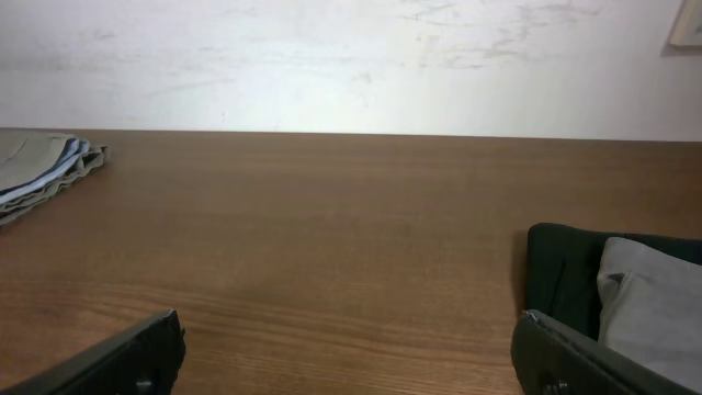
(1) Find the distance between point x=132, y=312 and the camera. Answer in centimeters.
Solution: 31.9 cm
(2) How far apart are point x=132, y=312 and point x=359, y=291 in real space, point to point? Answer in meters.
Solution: 0.207 m
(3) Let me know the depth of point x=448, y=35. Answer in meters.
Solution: 0.528 m
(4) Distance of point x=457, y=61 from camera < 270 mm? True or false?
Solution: false
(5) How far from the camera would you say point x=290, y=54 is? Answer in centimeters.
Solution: 57.8 cm
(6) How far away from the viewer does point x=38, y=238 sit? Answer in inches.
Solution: 16.5 in
